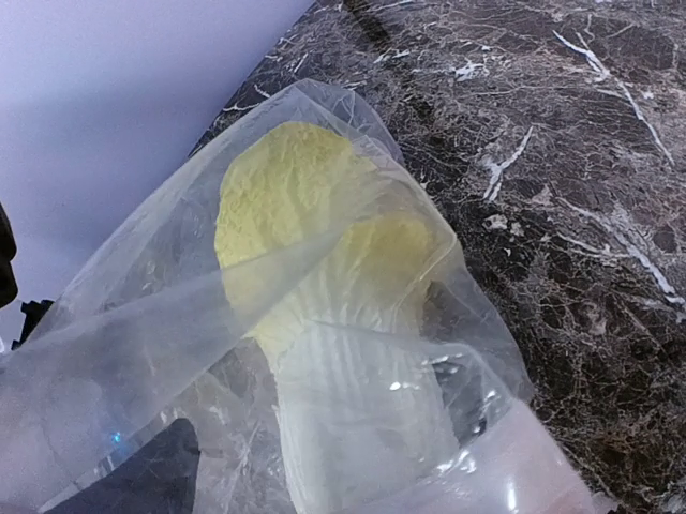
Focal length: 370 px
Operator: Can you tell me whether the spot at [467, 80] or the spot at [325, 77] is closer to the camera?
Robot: The spot at [467, 80].
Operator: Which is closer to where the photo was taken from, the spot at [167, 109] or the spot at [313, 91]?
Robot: The spot at [313, 91].
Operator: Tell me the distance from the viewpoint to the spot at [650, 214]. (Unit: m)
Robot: Approx. 0.161 metres.
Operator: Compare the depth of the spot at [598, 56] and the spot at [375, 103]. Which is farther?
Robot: The spot at [375, 103].
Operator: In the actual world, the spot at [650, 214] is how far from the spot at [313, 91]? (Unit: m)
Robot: Approx. 0.352 metres.
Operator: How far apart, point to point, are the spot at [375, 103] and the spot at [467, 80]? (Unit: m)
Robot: Approx. 0.094 metres.
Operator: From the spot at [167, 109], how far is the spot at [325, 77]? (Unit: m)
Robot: Approx. 0.295 metres.
